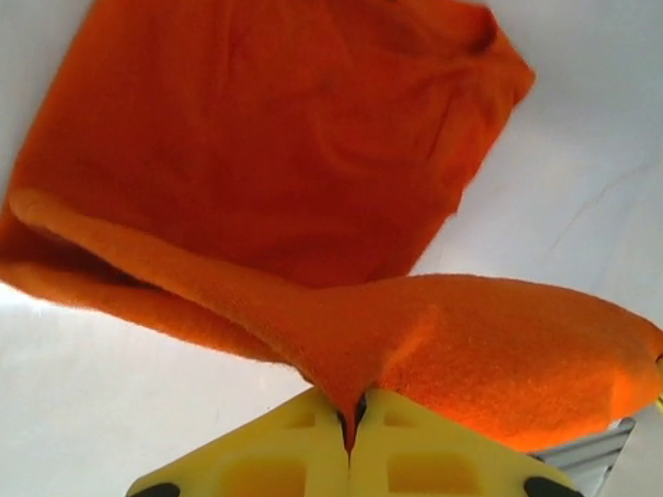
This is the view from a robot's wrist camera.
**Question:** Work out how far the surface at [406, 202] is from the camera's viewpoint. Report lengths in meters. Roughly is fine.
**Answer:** Roughly 0.32 m

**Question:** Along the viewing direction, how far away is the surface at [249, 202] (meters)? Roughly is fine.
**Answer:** Roughly 0.27 m

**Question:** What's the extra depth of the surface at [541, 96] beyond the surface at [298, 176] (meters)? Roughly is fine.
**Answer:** Roughly 0.08 m

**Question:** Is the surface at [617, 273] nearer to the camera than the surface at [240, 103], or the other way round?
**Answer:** The surface at [240, 103]

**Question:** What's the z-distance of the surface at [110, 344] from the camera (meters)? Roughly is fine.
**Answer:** Roughly 0.27 m

